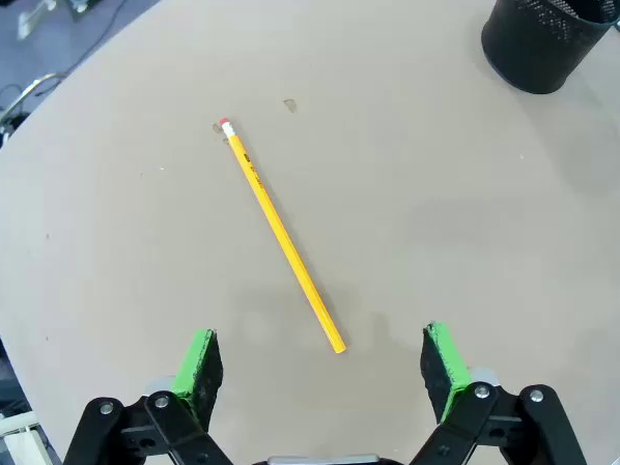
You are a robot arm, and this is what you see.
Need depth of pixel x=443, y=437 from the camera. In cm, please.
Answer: 8.2 cm
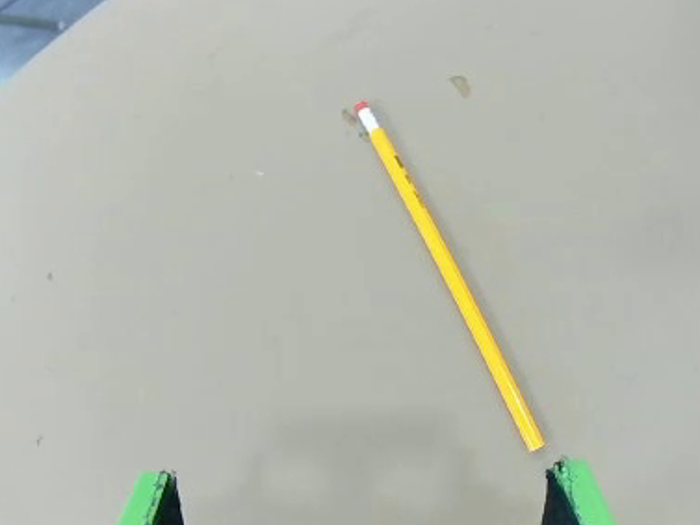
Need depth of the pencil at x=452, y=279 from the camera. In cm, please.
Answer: 30.5 cm
